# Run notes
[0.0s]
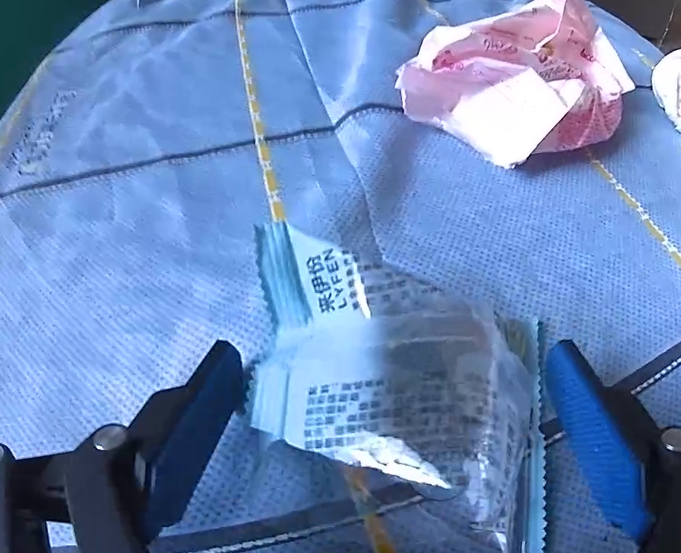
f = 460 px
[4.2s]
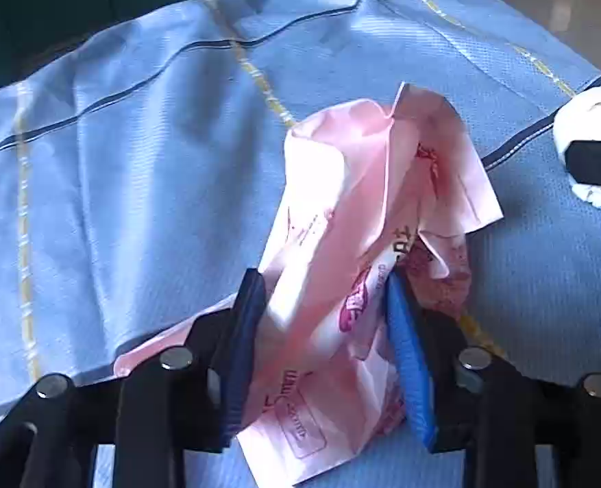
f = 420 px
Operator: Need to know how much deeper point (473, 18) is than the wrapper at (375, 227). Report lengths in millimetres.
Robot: 145
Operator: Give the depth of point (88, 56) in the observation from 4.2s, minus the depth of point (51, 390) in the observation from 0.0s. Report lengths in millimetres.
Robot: 125
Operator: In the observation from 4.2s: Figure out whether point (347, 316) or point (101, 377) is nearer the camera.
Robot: point (347, 316)
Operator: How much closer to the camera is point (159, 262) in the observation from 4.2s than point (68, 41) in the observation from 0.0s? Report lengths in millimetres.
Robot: 123
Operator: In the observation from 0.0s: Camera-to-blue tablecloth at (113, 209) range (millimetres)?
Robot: 179
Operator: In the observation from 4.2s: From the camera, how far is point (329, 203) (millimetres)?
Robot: 107
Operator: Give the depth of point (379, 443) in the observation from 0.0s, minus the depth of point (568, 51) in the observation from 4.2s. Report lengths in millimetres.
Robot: -139
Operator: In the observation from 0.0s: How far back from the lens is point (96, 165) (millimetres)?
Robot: 198
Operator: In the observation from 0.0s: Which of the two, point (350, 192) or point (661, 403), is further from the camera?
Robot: point (350, 192)
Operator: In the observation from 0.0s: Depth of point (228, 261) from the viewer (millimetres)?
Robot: 161
